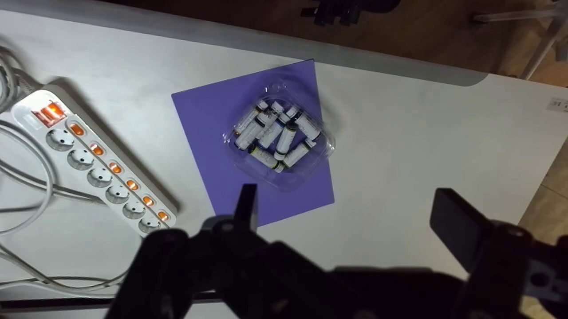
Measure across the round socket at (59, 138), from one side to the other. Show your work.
Physical size: about 3.5 cm
Edges: (59, 129), (59, 150)
Apparent size = 150 - 129 = 21 px
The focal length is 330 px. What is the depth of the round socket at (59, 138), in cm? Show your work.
Depth = focal length * physical size / apparent size = 330 * 3.5 / 21 = 55.0 cm
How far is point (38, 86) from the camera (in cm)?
50.3
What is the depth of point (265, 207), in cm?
70.9
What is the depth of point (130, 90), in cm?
53.8
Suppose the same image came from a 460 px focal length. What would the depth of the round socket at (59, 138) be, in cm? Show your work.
Depth = focal length * physical size / apparent size = 460 * 3.5 / 21 = 76.7 cm
